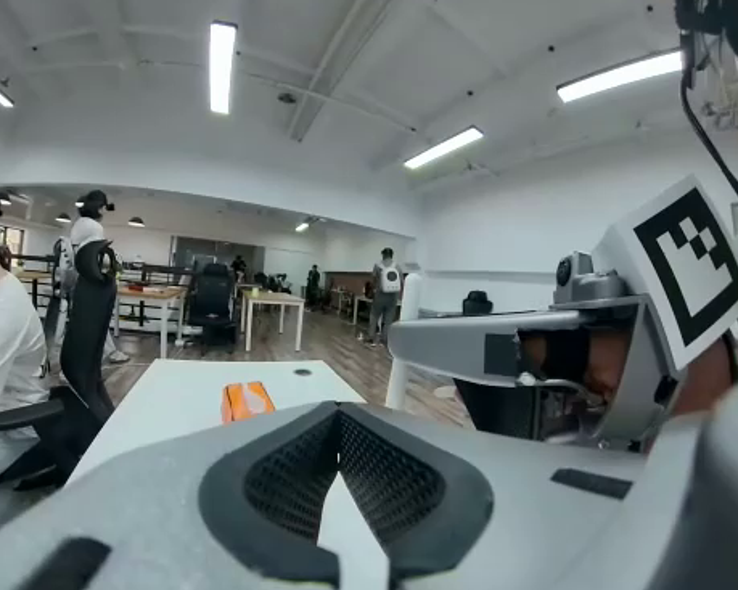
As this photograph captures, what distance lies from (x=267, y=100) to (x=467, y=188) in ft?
11.793

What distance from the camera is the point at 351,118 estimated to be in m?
2.980

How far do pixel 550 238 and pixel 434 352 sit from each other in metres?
3.848

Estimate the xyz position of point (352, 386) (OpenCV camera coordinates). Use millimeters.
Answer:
(-156, 973, 2491)

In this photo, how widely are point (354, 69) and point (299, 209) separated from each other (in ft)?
7.194

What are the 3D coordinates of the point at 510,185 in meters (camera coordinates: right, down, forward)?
(2.275, -1.688, 3.435)

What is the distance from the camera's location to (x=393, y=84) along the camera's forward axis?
91.44 inches

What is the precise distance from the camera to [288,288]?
5.771 meters

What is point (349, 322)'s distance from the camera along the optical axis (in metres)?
5.887

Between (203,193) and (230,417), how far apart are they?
3689 mm

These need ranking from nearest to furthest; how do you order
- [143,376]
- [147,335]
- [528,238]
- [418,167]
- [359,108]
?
[143,376] → [359,108] → [147,335] → [528,238] → [418,167]

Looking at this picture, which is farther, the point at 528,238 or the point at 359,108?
the point at 528,238

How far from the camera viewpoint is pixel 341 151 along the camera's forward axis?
12.679 feet

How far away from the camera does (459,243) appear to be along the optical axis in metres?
4.297

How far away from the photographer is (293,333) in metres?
4.133

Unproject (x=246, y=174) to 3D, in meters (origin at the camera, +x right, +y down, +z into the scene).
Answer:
(-1.822, -1.848, 3.148)

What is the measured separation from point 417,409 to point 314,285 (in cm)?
426.0

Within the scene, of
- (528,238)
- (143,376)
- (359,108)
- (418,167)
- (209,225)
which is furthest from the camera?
(209,225)

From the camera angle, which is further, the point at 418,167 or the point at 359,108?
the point at 418,167

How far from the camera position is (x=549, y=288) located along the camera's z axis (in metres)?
3.029

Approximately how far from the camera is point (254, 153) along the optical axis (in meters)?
3.160

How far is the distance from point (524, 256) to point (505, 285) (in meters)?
0.539
